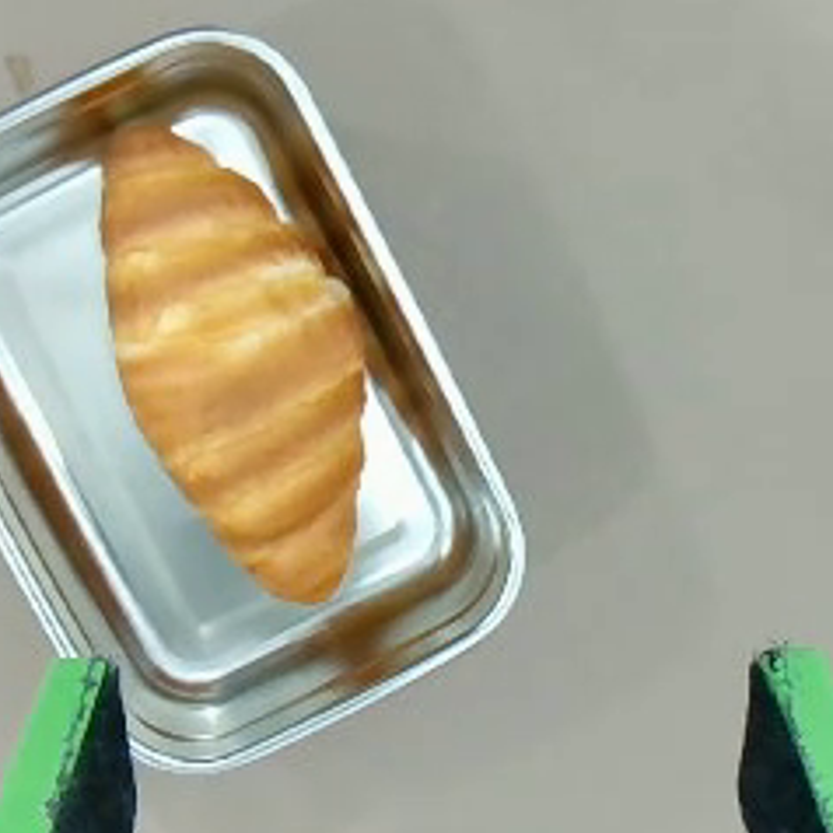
What gripper opening do I need for the golden croissant seen at <236, 358>?
Answer: Around 2.8 inches, I'd say.
How far back from the lens is the golden croissant seen at <236, 358>?
Answer: 13.3 inches or so.
What size is the golden croissant seen at <236, 358> along its longest edge?
Answer: That's around 4.8 inches.
